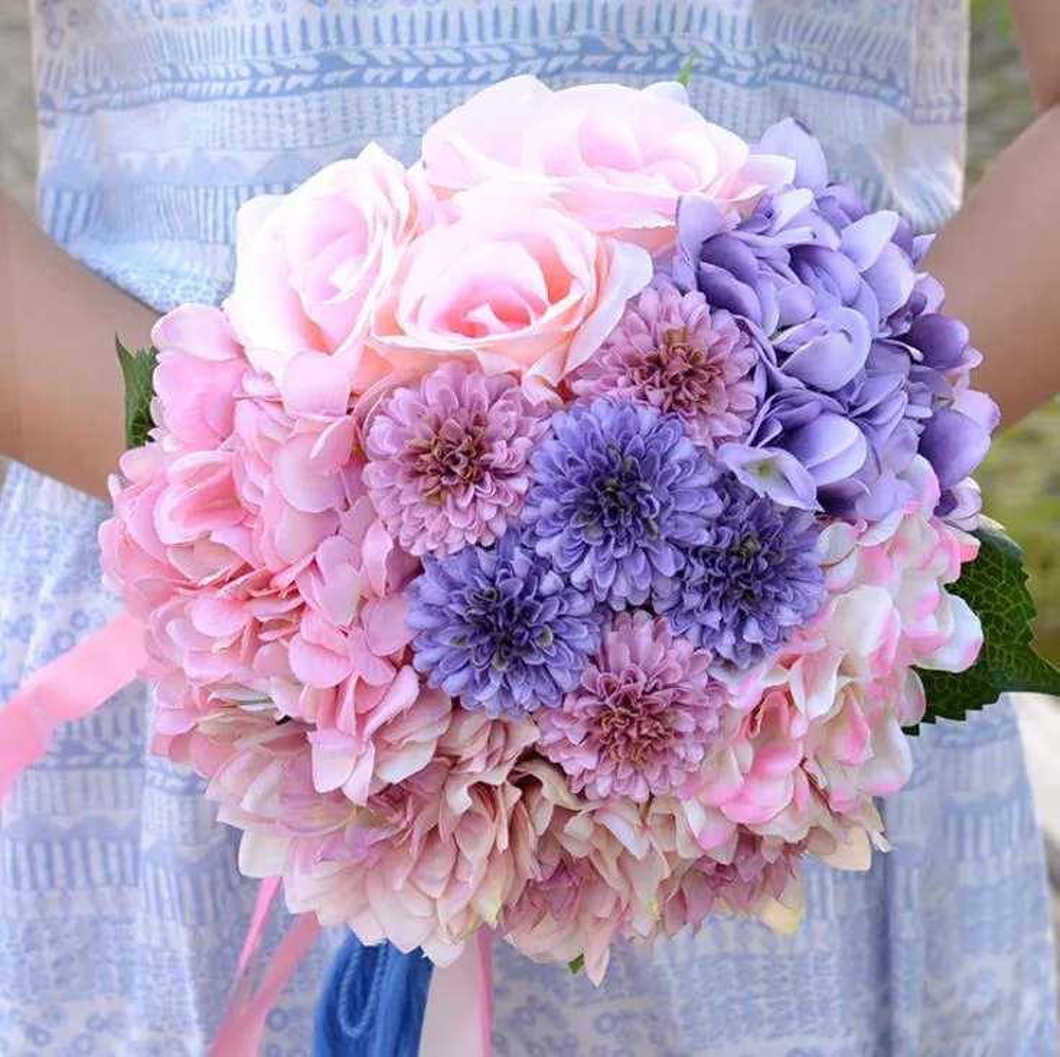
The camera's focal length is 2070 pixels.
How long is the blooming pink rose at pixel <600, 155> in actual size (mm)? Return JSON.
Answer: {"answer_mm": 100}
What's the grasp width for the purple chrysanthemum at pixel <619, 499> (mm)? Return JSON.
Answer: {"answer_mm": 52}
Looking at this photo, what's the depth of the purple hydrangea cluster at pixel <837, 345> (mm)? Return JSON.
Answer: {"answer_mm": 533}
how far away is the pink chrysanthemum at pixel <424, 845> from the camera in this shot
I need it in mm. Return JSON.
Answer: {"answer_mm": 569}
